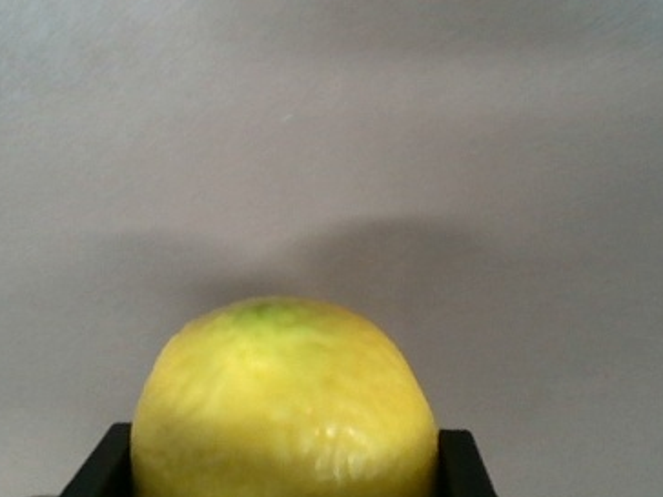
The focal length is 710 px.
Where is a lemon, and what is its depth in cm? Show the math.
Position in the image: (283, 432)
Edges: (133, 468), (434, 468)
Apparent size = 434 − 133 = 301 px
Real size ≈ 6.0 cm
Depth = focal length × real size / apparent size = 710 × 6.0 / 301 = 14.2 cm
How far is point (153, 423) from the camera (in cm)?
13.8
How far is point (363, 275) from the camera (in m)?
0.20
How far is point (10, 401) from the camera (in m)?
0.21
